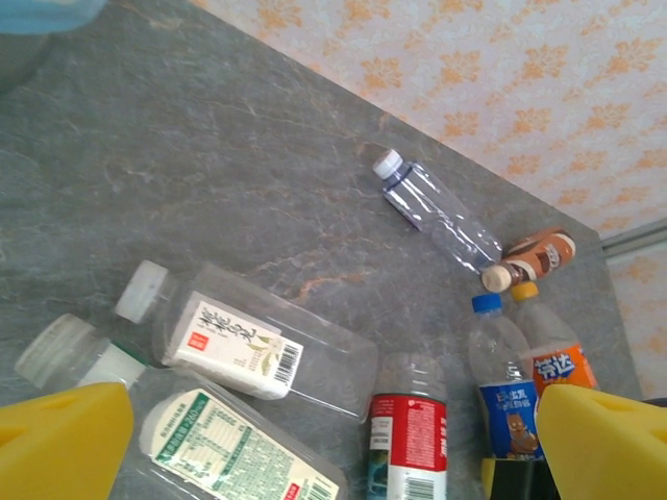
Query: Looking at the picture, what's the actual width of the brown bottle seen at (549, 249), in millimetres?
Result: 54 mm.
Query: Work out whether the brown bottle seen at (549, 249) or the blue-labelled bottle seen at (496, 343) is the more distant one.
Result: The brown bottle.
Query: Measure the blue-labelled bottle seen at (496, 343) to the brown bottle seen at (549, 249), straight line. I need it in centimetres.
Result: 16.6 cm.
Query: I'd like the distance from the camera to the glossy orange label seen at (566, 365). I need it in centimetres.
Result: 46.5 cm.
